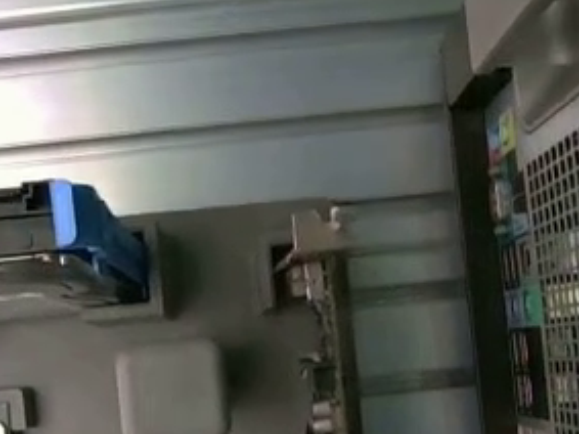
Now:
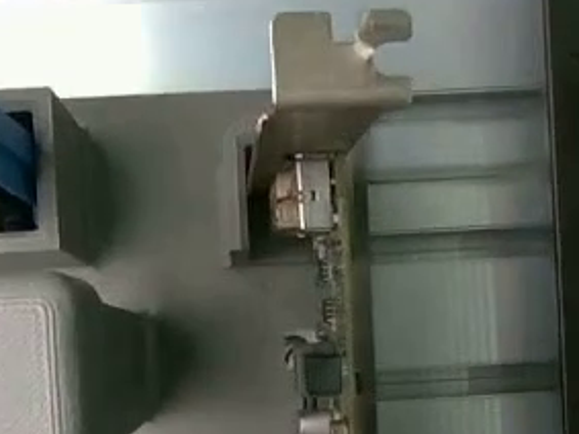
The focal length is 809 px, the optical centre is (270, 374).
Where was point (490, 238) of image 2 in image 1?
[426, 288]
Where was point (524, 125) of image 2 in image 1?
[445, 214]
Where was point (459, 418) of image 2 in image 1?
[415, 405]
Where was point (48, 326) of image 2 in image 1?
[208, 359]
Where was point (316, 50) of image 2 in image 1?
[312, 226]
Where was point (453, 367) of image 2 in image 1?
[409, 372]
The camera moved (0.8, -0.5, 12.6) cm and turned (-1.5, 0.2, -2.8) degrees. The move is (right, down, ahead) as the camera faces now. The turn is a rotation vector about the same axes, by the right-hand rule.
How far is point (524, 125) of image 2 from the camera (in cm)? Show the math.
Match in image 1: (445, 214)
Lens distortion: small
Without the rotation = (445, 214) rotated by (1.5, -0.2, 2.8) degrees = (451, 201)
Shift in y = 201 − 125 = 76 px
Pixels from centre = 201 − 374 = -173 px
Depth = (focal length × move down − pixels from centre × move ahead) / shift = (809 × (-0.5) − (-173) × 12.6) / 76 = (-404.5 − (-2179.8)) / 76 = 1775.3 / 76 = 23.4 cm
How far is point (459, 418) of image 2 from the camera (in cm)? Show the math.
Match in image 1: (415, 405)
Lens distortion: small
Without the rotation = (415, 405) rotated by (1.5, -0.2, 2.8) degrees = (411, 391)
Shift in x = 411 − 459 = -48 px
Pixels from centre = 411 − 270 = 141 px
Depth = (focal length × move right − pixels from centre × move ahead) / shift = (809 × 0.8 − 141 × 12.6) / (-48) = (647.2 − 1776.6) / (-48) = -1129.4 / (-48) = 23.5 cm
